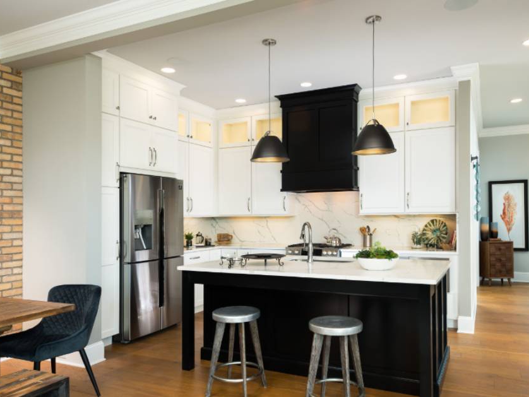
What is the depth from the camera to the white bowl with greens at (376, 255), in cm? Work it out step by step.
Opposite edges: (354, 256), (398, 256)
Actual span across the line of sight ≈ 31.7 cm
Span in the image = 398 − 354 = 44 px
Focal length ≈ 440 px
Distance = focal length × actual span / span in the image = 440 × 31.7 / 44 = 317.0 cm
